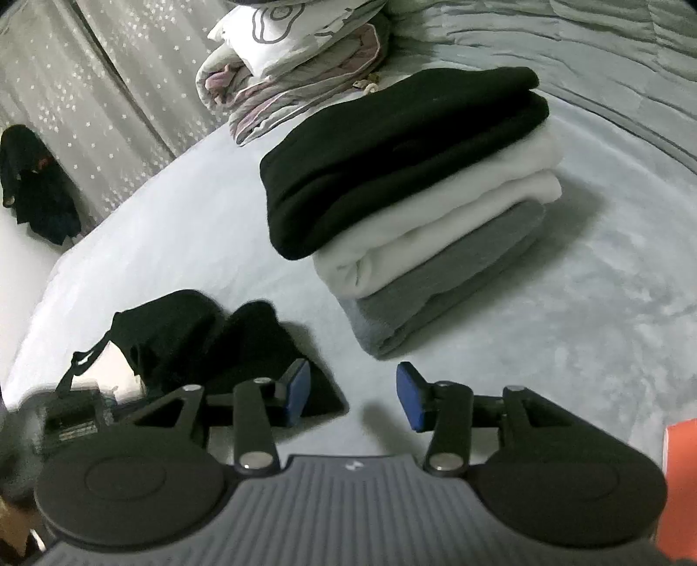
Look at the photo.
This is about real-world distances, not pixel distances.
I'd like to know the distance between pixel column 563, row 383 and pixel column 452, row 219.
11 centimeters
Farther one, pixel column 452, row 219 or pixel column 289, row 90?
pixel column 289, row 90
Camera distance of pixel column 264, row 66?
56 centimeters
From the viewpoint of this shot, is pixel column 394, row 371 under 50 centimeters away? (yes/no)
yes
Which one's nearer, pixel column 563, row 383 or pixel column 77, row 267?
pixel column 563, row 383
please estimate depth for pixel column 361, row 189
15 centimeters
